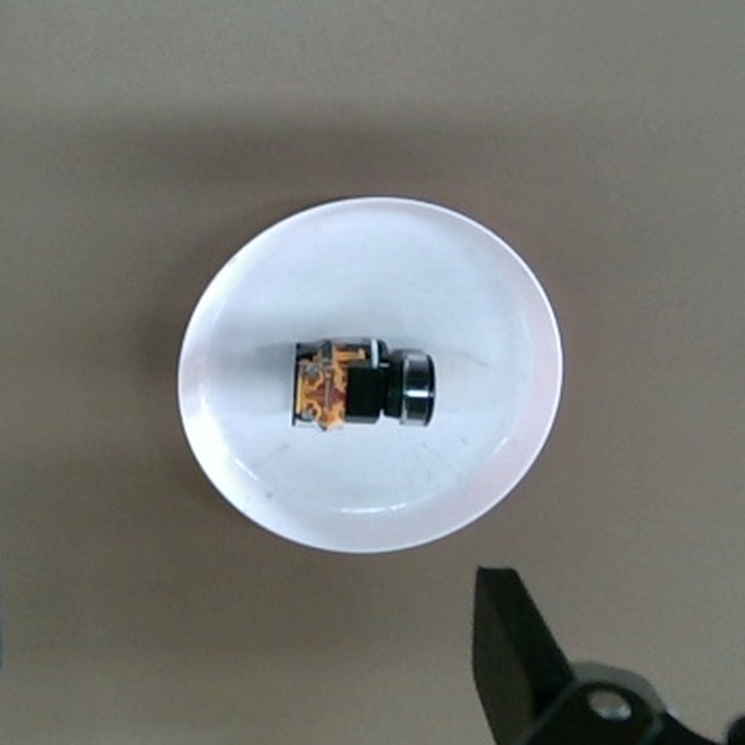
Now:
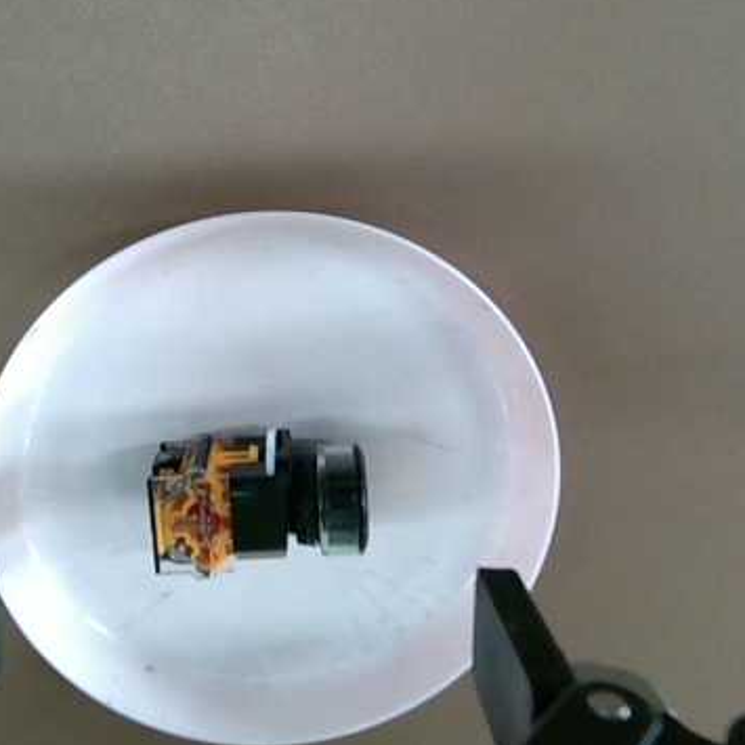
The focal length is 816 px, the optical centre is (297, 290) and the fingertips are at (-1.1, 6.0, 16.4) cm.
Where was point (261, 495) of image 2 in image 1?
[367, 381]
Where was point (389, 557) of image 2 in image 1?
[438, 435]
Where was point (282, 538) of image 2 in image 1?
[376, 411]
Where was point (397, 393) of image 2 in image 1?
[457, 324]
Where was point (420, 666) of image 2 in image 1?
[450, 511]
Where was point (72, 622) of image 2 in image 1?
[225, 458]
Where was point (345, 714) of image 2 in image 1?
[397, 537]
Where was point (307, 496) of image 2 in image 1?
[395, 385]
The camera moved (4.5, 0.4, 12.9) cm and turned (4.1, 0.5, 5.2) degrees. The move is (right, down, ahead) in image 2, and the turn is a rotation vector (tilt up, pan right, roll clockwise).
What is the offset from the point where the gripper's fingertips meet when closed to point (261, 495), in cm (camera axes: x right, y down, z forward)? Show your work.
In image 1: (367, 381)
Lens distortion: small
Without the rotation = (367, 381) rotated by (-4.1, -0.5, -5.2) degrees = (371, 434)
Parallax in x = 371 - 261 = 110 px
Pixels from centre = 371 - 297 = 74 px
Depth = (focal length * move right - pixels from centre * move ahead) / parallax = (816 * 4.5 - 74 * 12.9) / 110 = (3672 - 954.6) / 110 = 2717.4 / 110 = 24.7 cm
Right of the camera = (x - centre x) * depth / focal length = (261 - 297) * 24.7 / 816 = -1.1 cm
Down from the camera = (y - centre y) * depth / focal length = (495 - 290) * 24.7 / 816 = 6.2 cm
From the fingertips = (right, down, depth) - fingertips = (-1.1, 6.2, 24.7) - (-1.1, 6.0, 16.4) = (0.0, 0.2, 8.3) cm
If I closed now, would that point be between the fingertips? no
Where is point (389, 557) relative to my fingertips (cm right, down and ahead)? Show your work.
In image 1: (438, 435)
Lens distortion: small
Without the rotation = (438, 435) rotated by (-4.1, -0.5, -5.2) degrees = (448, 482)
Parallax in y = 482 - 557 = -75 px
Pixels from centre = 482 - 290 = 192 px
Depth = (focal length * move down - pixels from centre * move ahead) / parallax = (816 * 0.4 - 192 * 12.9) / (-75) = (326.4 - 2476.8) / (-75) = -2150.4 / (-75) = 28.7 cm
Right of the camera = (x - centre x) * depth / focal length = (389 - 297) * 28.7 / 816 = 3.2 cm
Down from the camera = (y - centre y) * depth / focal length = (557 - 290) * 28.7 / 816 = 9.4 cm
From the fingertips = (right, down, depth) - fingertips = (3.2, 9.4, 28.7) - (-1.1, 6.0, 16.4) = (4.3, 3.4, 12.3) cm
If I closed now, would that point be between the fingertips? no
